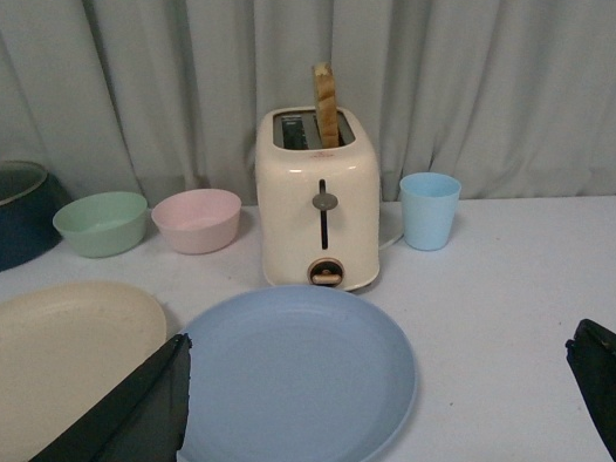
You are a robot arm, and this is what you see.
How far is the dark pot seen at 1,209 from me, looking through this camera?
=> The dark pot seen at 1,209 sits about 558 millimeters away.
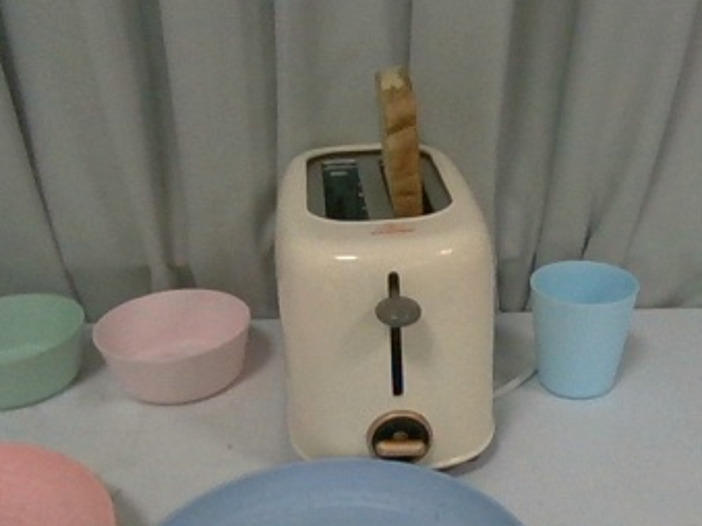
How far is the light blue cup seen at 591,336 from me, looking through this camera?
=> The light blue cup seen at 591,336 sits about 581 millimeters away.
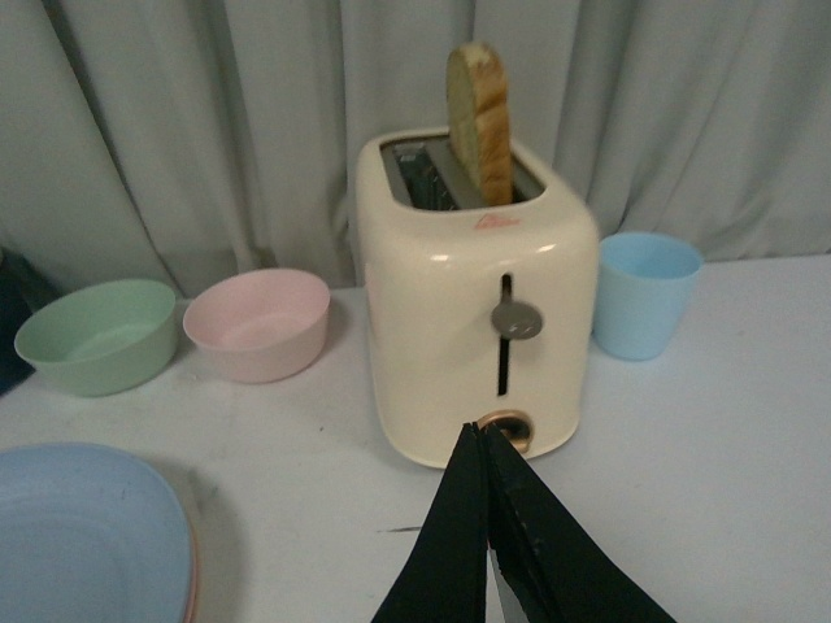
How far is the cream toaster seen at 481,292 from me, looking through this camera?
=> The cream toaster seen at 481,292 sits about 249 millimeters away.
